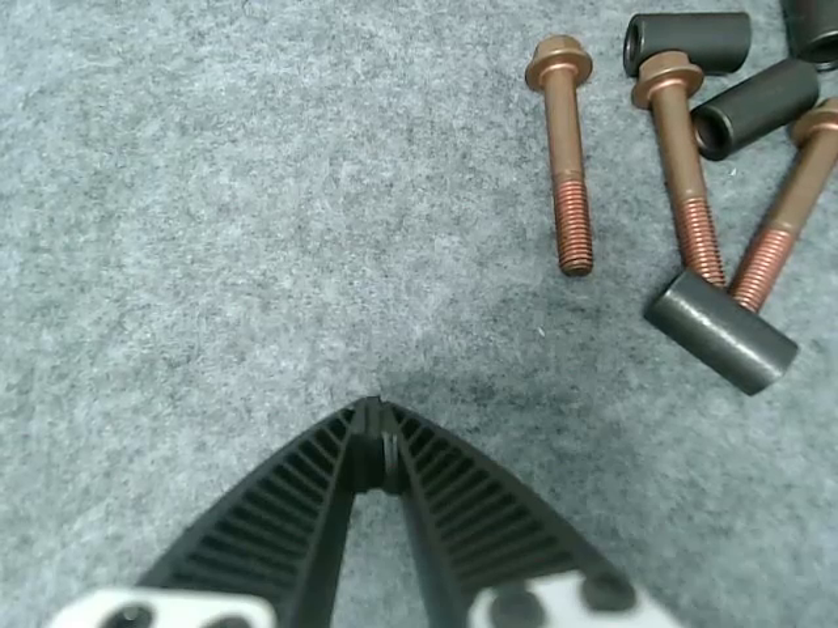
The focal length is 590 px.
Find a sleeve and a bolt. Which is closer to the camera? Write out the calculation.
Sleeve: pixel (719, 330), depth ≈ 15.2 cm
Bolt: pixel (561, 157), depth ≈ 17.6 cm
Comparison: 15.2 < 17.6
Closer to the camera: sleeve
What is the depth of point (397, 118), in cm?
19.4
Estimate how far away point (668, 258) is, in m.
0.175
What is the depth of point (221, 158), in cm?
19.0
